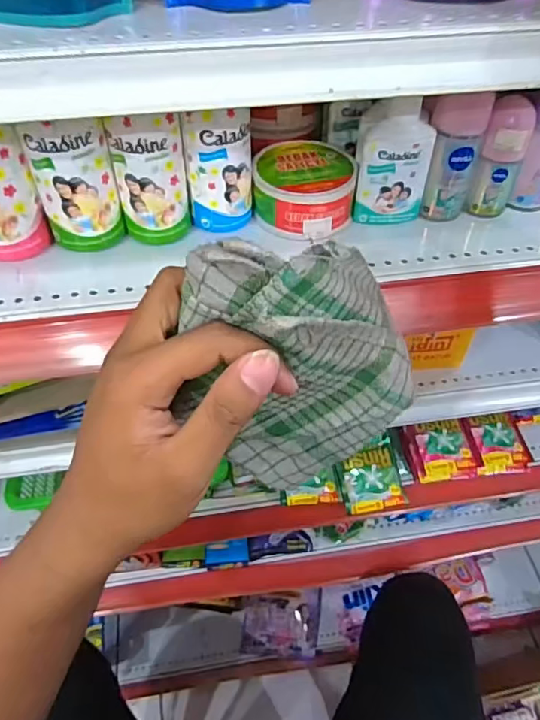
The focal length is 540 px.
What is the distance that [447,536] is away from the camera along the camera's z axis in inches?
32.56

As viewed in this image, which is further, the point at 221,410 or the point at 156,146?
the point at 156,146

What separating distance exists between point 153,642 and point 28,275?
0.917 meters

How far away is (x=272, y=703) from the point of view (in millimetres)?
1089

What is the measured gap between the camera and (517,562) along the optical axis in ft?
3.763

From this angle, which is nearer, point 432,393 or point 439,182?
point 439,182

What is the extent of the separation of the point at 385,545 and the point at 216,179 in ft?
2.055

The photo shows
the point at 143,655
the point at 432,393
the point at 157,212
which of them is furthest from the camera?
the point at 143,655

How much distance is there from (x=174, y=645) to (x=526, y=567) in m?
0.744

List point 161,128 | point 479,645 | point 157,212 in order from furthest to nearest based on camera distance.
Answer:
point 479,645
point 157,212
point 161,128

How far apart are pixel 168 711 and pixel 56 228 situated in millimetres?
1062

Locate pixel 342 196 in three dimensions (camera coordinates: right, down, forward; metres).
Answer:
(0.054, -0.122, 0.407)

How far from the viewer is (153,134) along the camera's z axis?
1.148 ft

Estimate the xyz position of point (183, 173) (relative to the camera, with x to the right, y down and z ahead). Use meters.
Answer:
(-0.062, -0.133, 0.387)

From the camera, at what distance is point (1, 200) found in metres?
0.362

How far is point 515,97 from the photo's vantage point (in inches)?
14.88

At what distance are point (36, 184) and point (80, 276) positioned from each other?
6.8 centimetres

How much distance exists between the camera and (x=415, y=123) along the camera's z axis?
0.377 meters

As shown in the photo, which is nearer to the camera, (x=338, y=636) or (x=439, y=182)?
(x=439, y=182)

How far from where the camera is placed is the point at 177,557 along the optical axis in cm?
77.6

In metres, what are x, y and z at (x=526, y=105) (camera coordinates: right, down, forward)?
(0.180, -0.179, 0.382)

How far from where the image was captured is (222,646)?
1.052 meters

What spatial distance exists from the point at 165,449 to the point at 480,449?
21.32 inches
